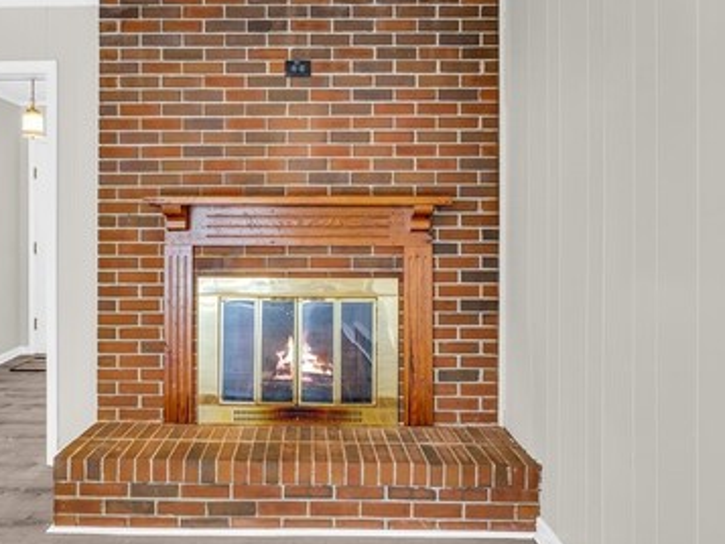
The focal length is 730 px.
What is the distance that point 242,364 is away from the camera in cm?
329

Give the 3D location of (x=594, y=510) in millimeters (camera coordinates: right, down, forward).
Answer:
(694, 719, 2343)

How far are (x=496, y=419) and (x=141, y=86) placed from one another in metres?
2.20

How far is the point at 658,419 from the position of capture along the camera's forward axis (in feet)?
6.22

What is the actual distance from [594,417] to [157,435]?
175 centimetres

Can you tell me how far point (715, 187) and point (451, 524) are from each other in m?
1.75

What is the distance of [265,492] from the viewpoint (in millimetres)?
2816

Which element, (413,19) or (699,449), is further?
(413,19)

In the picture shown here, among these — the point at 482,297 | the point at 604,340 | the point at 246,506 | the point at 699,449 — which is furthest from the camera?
the point at 482,297

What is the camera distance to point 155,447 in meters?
2.90

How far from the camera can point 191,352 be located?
3.27 metres

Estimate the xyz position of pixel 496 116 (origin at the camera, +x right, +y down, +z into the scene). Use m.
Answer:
(0.59, -0.70, 3.29)

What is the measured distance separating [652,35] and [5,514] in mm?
2868

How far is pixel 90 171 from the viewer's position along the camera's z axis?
3296 mm

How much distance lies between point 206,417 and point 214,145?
1.23 m

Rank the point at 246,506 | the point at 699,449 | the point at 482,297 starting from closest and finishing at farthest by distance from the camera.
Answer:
1. the point at 699,449
2. the point at 246,506
3. the point at 482,297

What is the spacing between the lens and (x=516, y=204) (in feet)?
10.2

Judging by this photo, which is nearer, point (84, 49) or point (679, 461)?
point (679, 461)

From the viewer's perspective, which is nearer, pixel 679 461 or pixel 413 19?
pixel 679 461

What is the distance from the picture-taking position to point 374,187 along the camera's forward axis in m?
3.28

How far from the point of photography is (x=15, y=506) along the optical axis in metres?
2.97

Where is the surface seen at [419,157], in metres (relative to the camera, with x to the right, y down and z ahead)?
(0.25, -0.52, 3.28)

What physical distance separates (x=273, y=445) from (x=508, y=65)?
1.90 meters
